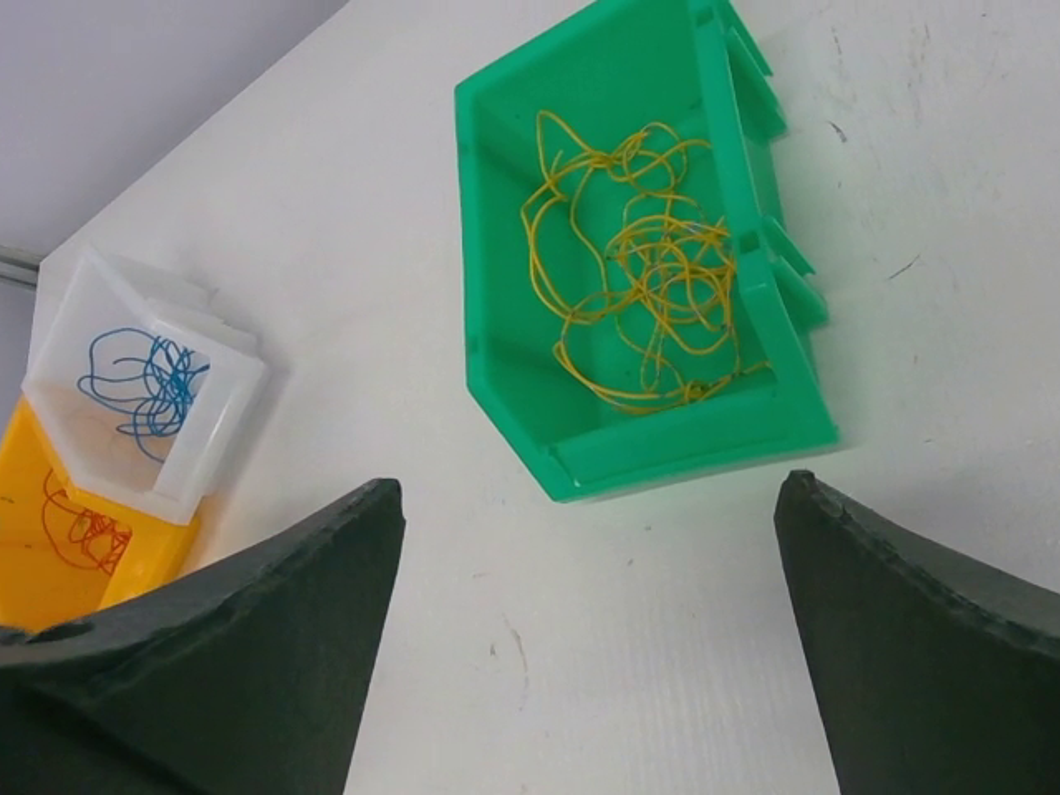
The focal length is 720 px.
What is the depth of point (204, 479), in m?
0.46
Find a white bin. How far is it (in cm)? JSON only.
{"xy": [123, 293], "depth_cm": 46.0}
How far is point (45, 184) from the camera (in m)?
0.69
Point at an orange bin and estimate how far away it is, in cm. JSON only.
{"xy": [80, 554], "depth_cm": 52.3}
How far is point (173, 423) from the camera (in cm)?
51.5
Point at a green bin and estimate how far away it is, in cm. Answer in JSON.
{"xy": [640, 62], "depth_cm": 29.5}
